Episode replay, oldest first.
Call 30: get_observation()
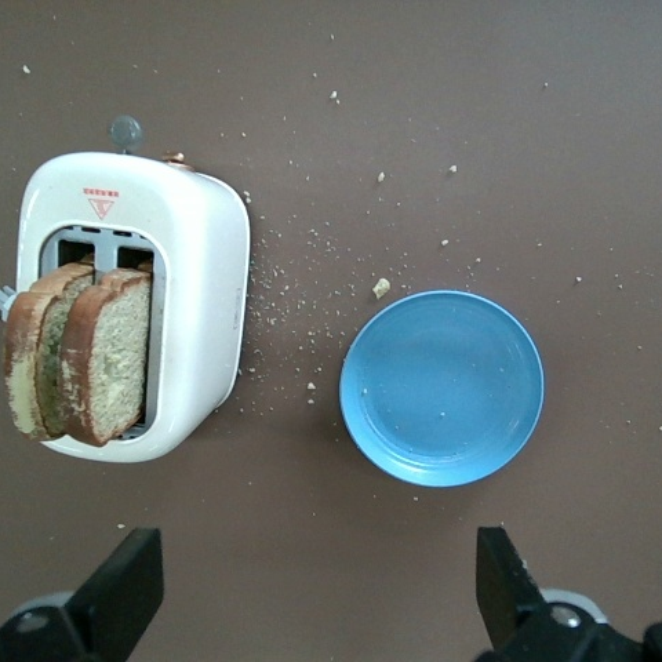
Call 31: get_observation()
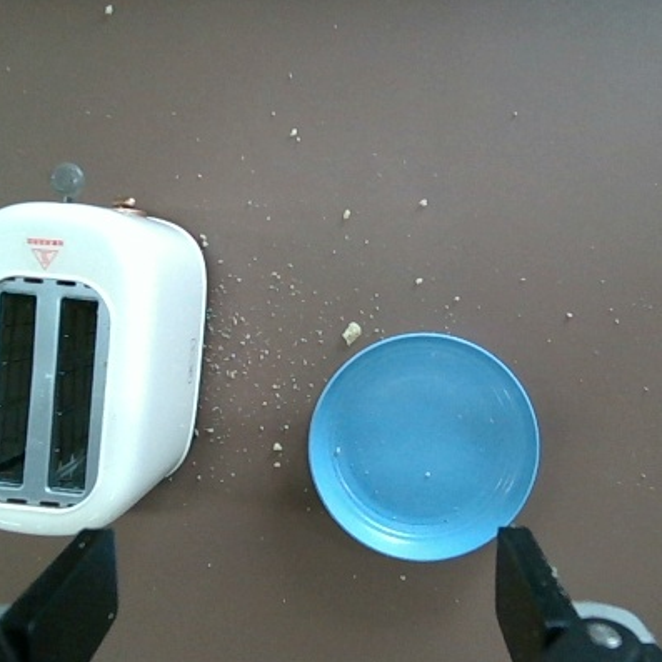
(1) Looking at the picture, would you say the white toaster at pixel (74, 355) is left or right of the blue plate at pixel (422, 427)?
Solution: left
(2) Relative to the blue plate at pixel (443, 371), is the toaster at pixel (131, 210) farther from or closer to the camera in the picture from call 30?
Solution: closer
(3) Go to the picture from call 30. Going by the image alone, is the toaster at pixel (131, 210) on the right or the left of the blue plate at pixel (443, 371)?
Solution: left
